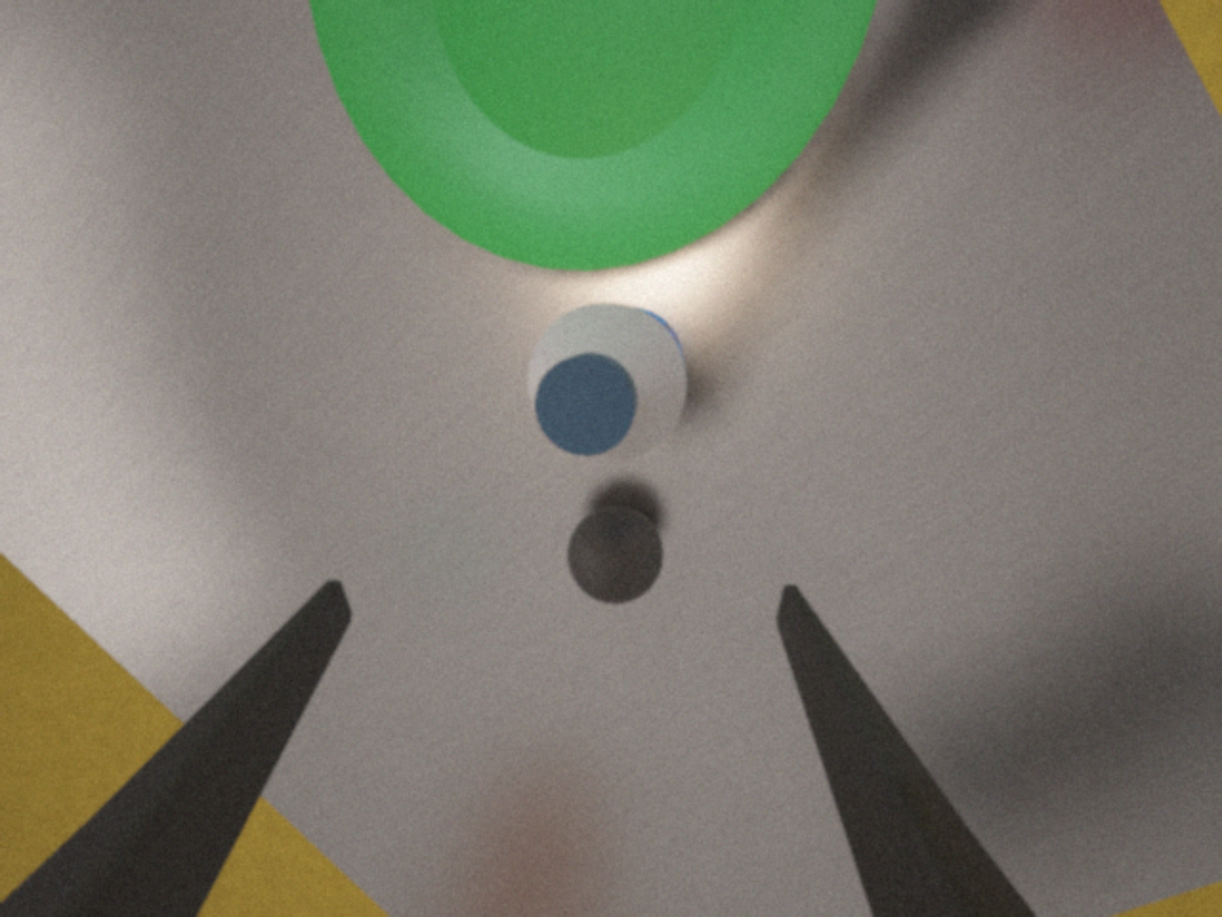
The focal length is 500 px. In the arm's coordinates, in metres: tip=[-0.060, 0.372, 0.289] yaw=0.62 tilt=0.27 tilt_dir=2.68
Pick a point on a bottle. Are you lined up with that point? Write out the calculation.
Bottle: pixel (600, 390)
Spot straight below the gripper: (633, 426)
Offset right in the image: about 0.002 m
Offset up in the image: about 0.044 m
Image right, in the arm's axes = (cos(yaw), sin(yaw)) = (cos(0.62), sin(0.62)) = (0.814, 0.581)
Image up, in the arm's axes = (-sin(yaw), cos(yaw)) = (-0.581, 0.814)
Move = offset right * image right + offset up * image up = 0.002 * (0.814, 0.581) + 0.044 * (-0.581, 0.814) = (-0.024, 0.037) m
Goal = tip + move = (-0.060, 0.372) + (-0.024, 0.037) = (-0.084, 0.409) m
Length of the move = sqrt((-0.024)^2 + 0.037^2) = 0.044 m
Lined up (within 0.02 m)? 0.044 >= 0.02, so no
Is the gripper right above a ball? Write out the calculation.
Ball: pixel (615, 554)
Spot straight below the gripper: (633, 426)
Offset right in the image: about -0.004 m
Offset up in the image: about -0.059 m
Image right, in the arm's axes = (cos(yaw), sin(yaw)) = (cos(0.62), sin(0.62)) = (0.814, 0.581)
Image up, in the arm's axes = (-sin(yaw), cos(yaw)) = (-0.581, 0.814)
Move = offset right * image right + offset up * image up = -0.004 * (0.814, 0.581) + (-0.059) * (-0.581, 0.814) = (0.031, -0.050) m
Goal = tip + move = (-0.060, 0.372) + (0.031, -0.050) = (-0.029, 0.322) m
Length of the move = sqrt(0.031^2 + (-0.050)^2) = 0.059 m
Lined up (within 0.02 m)? 0.059 >= 0.02, so no
